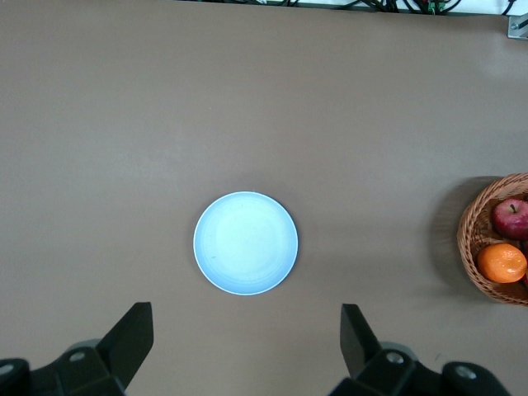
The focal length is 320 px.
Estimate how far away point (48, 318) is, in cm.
64.2
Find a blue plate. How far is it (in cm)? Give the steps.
Pixel: (246, 242)
Edge pixels: (193, 243), (298, 243)
Span in pixels = 298 - 193 = 105 px
Actual span ~ 20.2 cm
Depth = focal length * actual span / span in pixels = 320 * 20.2 / 105 = 61.6 cm
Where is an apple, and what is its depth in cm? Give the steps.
Pixel: (511, 216)
Edge pixels: (509, 197), (509, 238)
Span in pixels = 238 - 197 = 41 px
Actual span ~ 7.6 cm
Depth = focal length * actual span / span in pixels = 320 * 7.6 / 41 = 59.3 cm
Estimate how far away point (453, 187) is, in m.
0.637
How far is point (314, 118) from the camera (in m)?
0.630
